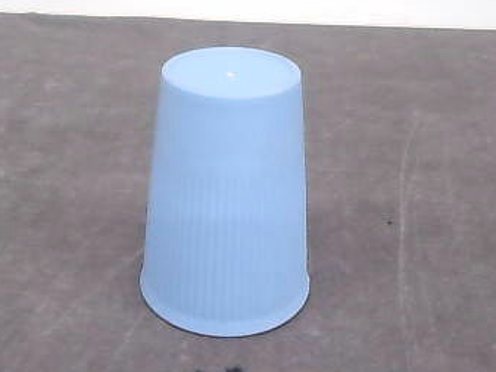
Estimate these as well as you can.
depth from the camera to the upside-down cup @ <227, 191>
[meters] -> 0.263 m
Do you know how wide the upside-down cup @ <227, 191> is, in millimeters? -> 68 mm
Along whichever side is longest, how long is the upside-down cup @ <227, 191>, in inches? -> 5.0 in
